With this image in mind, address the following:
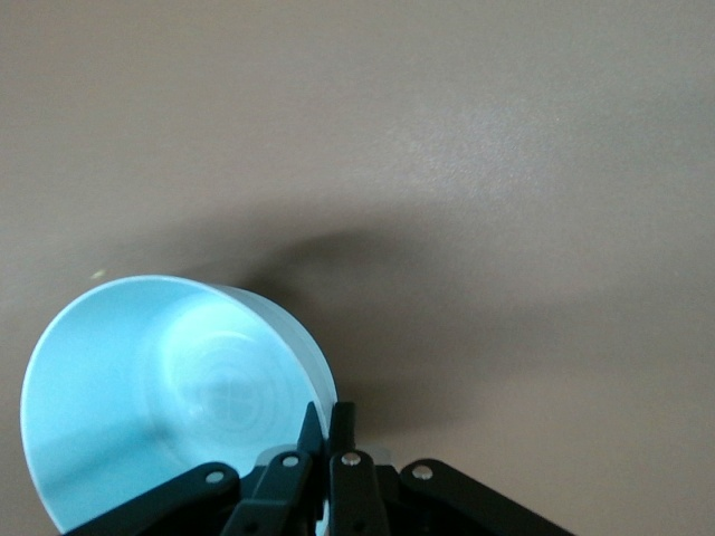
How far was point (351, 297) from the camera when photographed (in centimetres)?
20.7

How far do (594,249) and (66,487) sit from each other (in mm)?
229

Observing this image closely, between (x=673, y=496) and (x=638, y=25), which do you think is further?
(x=673, y=496)

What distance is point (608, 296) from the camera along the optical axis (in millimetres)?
201

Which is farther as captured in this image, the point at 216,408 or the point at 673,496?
the point at 673,496

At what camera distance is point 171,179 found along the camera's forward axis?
20.5cm

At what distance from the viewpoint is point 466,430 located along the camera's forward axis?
21.2cm

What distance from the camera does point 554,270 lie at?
200 millimetres

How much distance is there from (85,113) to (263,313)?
0.15 m

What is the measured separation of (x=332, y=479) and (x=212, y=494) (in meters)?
0.03

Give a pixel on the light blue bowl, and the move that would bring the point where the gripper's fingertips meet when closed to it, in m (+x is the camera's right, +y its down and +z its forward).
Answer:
(168, 391), offset (-0.069, -0.009, 0.015)

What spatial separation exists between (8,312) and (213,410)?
0.418 ft

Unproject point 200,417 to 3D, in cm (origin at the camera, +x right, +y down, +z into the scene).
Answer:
(-6.7, 6.2, 18.1)

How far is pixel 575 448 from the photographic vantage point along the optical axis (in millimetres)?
211

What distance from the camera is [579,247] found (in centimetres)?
19.8

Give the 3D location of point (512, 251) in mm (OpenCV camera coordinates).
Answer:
(70, -8, 200)

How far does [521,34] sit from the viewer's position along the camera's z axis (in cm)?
18.8
